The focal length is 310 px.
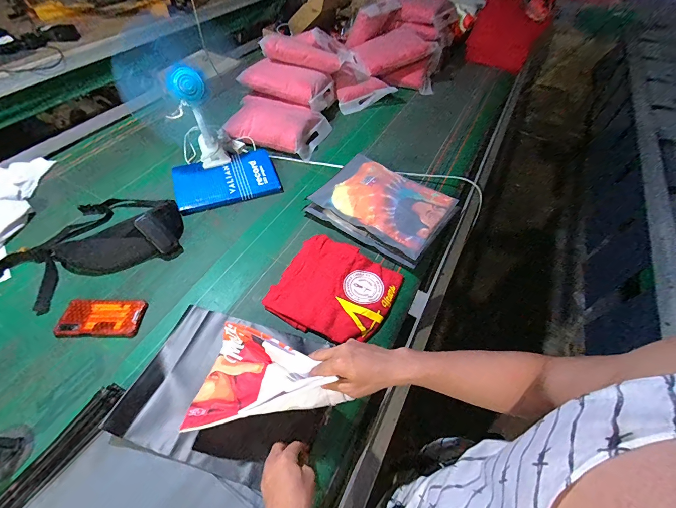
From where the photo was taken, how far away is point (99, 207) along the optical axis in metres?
0.83

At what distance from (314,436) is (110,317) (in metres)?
0.49

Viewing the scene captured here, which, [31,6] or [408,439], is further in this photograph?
[31,6]

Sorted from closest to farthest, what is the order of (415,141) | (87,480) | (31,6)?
(87,480) → (415,141) → (31,6)

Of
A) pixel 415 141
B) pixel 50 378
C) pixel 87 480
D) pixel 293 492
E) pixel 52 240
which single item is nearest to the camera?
pixel 293 492

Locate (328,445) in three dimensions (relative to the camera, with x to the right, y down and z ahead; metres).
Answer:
(-0.017, 0.334, 0.542)

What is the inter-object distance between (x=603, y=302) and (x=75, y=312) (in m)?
1.67

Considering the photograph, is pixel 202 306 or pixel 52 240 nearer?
pixel 202 306

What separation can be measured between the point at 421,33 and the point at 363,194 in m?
0.99

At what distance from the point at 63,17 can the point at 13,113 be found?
74.9cm

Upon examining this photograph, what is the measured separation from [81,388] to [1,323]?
10.29 inches

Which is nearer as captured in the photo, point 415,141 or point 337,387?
point 337,387

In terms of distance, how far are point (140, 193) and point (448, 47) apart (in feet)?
5.03

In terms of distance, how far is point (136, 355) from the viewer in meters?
0.60

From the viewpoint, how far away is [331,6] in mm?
1494

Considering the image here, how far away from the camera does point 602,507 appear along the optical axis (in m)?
0.21

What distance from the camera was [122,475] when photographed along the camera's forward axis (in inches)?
19.37

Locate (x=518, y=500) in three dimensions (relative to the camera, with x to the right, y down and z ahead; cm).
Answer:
(16.4, 22.4, 28.3)

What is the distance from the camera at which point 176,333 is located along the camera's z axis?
646mm

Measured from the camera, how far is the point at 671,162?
3.997 feet

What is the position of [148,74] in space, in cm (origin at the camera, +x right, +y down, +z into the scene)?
(-74.0, -70.1, 121.8)

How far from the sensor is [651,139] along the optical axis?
3.959 feet

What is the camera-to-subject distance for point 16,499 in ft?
1.52
